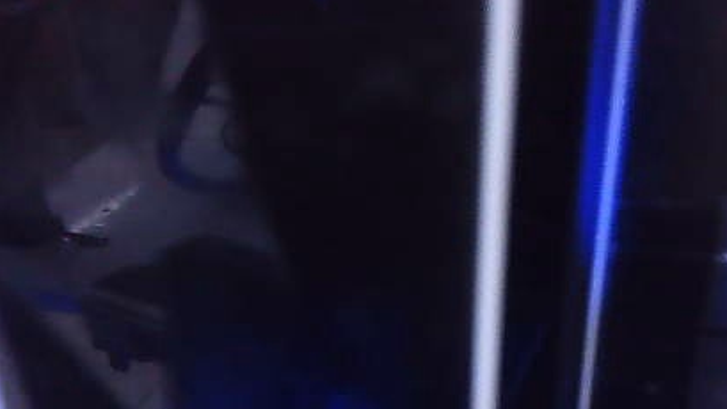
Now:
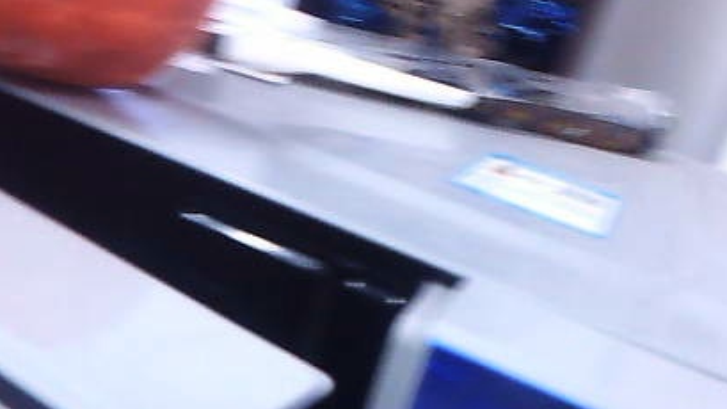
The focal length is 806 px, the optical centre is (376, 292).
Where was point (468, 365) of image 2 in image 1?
out of view
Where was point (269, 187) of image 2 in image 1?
out of view
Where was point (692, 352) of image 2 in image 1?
out of view
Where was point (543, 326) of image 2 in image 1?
out of view
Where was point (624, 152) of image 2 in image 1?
out of view
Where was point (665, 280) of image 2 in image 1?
out of view
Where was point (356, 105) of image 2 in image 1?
out of view
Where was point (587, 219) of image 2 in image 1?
out of view
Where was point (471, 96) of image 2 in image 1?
out of view
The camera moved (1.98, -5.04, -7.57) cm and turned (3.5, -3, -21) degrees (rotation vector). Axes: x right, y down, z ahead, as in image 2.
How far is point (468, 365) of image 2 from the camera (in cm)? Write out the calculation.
In image 1: out of view, so can't triangulate
Estimated depth ≈ 13.4 cm
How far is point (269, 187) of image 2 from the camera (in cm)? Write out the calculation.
In image 1: out of view, so can't triangulate
Estimated depth ≈ 17.9 cm
